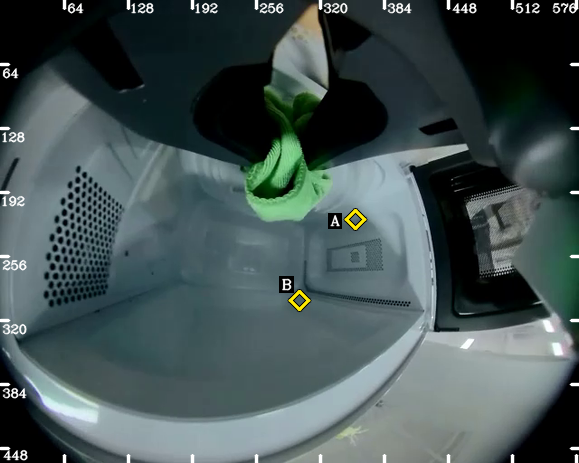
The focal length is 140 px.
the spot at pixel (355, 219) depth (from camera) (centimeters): 25.8
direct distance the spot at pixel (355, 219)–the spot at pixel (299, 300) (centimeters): 20.1
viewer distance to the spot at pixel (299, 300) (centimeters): 26.1
